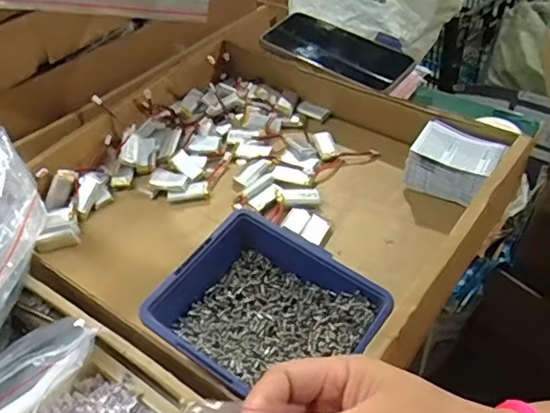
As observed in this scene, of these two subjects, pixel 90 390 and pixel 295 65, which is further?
pixel 295 65

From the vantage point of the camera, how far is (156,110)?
62.3 cm

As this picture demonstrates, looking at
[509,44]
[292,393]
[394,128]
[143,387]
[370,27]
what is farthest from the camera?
[509,44]

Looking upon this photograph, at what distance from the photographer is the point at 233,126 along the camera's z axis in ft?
1.993

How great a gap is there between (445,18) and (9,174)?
1238 millimetres

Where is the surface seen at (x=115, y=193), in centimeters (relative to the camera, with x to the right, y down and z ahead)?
(-16.0, -1.3, 55.7)

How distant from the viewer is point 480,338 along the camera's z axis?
104.3 centimetres

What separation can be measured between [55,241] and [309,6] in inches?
39.46

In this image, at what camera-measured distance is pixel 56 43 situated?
0.547m

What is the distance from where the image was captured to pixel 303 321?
41.3 centimetres

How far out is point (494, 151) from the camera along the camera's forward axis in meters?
0.503

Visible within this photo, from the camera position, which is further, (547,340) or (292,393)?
(547,340)

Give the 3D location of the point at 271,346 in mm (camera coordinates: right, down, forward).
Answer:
(-2, 99, 395)

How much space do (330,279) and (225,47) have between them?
36.5 cm

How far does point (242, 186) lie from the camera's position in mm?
551

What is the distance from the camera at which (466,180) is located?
496mm

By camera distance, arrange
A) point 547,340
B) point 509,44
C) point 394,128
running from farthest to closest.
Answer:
point 509,44 → point 547,340 → point 394,128

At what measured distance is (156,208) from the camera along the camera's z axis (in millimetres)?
539

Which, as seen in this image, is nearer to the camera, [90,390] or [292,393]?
[292,393]

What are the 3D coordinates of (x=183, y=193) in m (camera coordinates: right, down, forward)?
(-0.089, -0.012, 0.543)

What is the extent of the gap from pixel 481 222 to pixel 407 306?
0.112 metres

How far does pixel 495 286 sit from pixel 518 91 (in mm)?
638

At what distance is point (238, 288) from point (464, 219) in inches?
7.12
